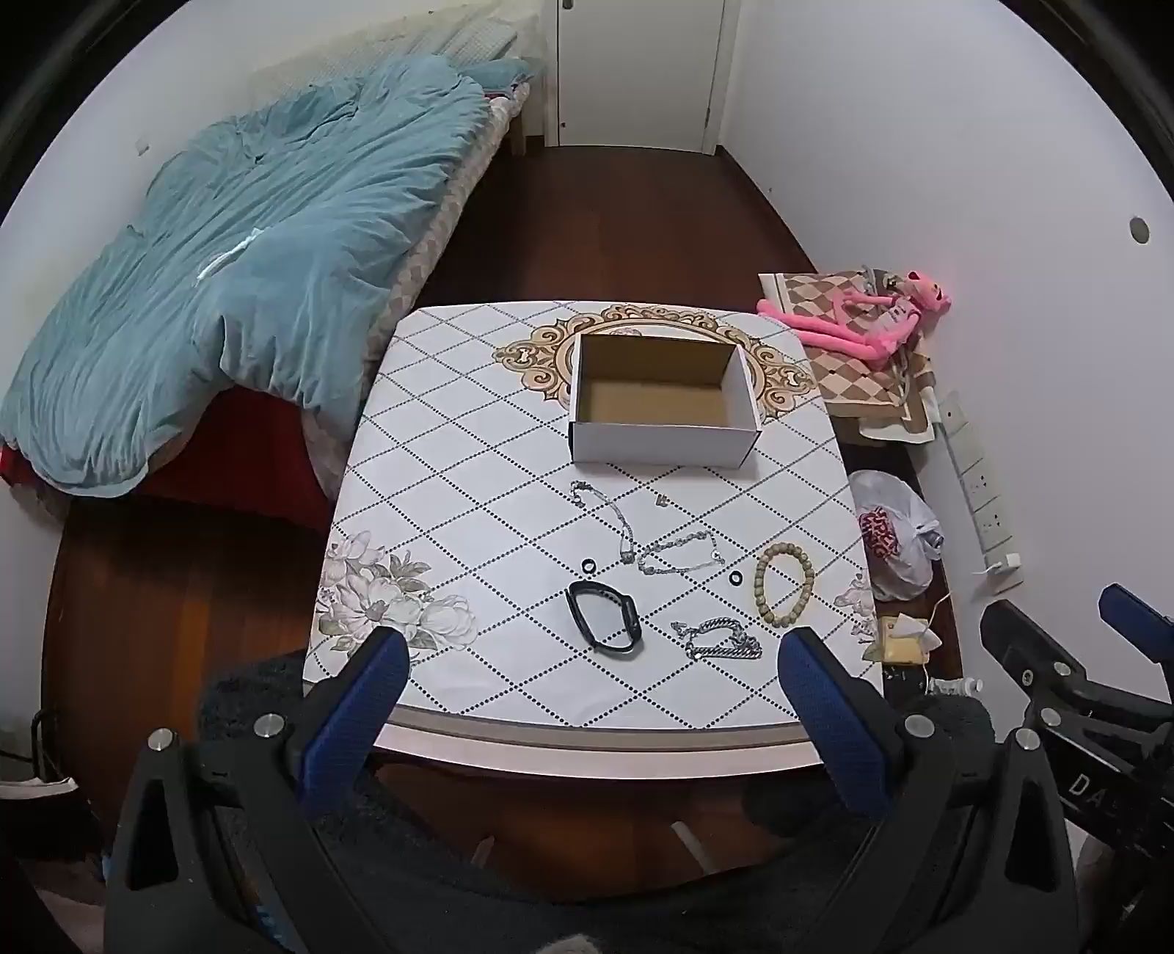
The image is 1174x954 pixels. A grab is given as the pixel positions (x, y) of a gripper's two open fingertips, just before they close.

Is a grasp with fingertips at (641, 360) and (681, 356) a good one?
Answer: No

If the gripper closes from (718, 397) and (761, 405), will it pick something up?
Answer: Yes

